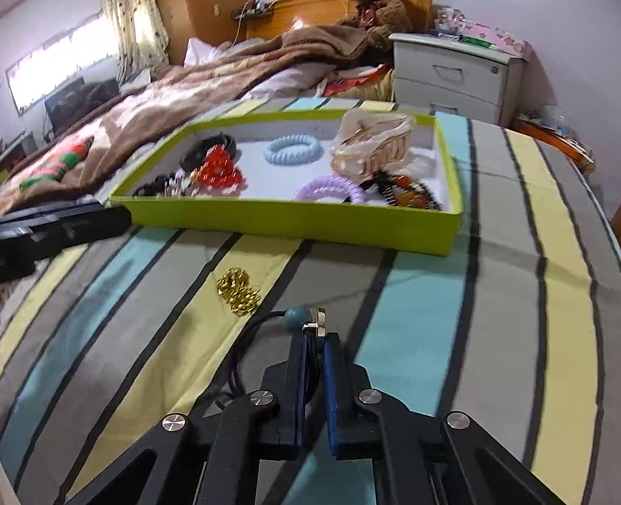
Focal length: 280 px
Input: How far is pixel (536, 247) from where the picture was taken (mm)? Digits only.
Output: 154
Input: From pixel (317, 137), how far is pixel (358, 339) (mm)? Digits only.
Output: 217
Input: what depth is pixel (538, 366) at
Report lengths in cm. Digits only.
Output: 10.3
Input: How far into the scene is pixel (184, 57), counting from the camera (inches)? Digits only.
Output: 68.6
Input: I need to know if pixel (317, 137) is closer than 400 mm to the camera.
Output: Yes
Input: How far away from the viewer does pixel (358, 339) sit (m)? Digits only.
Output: 0.132
